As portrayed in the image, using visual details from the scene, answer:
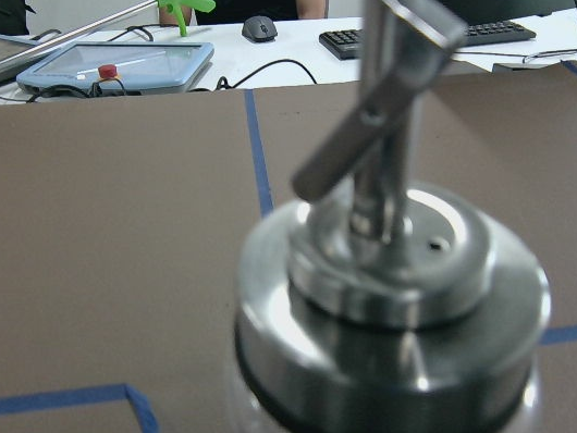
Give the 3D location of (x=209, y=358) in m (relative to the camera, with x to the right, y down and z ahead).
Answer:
(-0.043, 0.077, 0.275)

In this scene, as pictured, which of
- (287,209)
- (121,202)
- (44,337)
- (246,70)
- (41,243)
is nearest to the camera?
(287,209)

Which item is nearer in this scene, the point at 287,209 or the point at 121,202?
the point at 287,209

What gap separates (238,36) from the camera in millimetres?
1106

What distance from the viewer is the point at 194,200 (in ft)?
1.31

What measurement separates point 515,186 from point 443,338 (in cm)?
31.4

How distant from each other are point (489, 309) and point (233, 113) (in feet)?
1.41

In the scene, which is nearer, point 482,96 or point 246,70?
point 482,96

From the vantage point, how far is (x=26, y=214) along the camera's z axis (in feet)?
1.27

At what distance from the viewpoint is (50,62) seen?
0.89 metres

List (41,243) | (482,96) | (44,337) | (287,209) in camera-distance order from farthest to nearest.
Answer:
1. (482,96)
2. (41,243)
3. (44,337)
4. (287,209)

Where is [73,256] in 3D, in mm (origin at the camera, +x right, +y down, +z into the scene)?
(-147, 27, 346)

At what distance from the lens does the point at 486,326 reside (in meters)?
0.14

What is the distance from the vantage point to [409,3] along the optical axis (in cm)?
11.9

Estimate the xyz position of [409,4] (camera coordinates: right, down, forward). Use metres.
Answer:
(0.029, -0.051, 0.119)

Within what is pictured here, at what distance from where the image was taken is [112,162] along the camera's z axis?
0.45 m

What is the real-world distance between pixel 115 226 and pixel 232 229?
8.6 cm

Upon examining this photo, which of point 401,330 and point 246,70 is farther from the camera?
point 246,70

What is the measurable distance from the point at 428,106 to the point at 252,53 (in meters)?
0.56

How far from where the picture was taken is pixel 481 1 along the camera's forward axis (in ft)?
2.16

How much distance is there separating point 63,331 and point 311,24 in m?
1.05

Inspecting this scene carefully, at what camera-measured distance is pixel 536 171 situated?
427 mm

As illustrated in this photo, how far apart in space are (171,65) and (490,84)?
53.7cm
